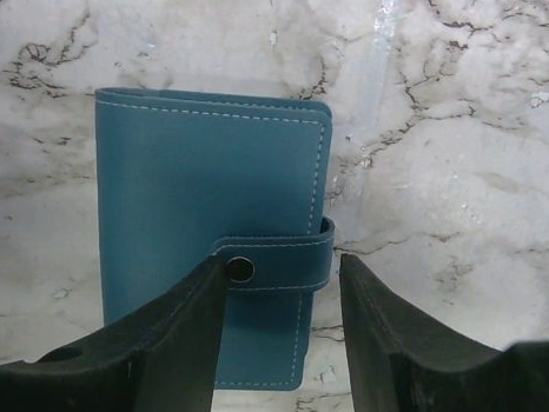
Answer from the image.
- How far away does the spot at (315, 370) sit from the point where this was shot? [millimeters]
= 198
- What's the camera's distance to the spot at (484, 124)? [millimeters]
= 165
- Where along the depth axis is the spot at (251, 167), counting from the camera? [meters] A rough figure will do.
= 0.15
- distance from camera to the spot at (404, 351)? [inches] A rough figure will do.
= 3
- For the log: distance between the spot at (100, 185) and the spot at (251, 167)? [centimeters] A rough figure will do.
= 5
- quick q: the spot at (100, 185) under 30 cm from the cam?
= yes
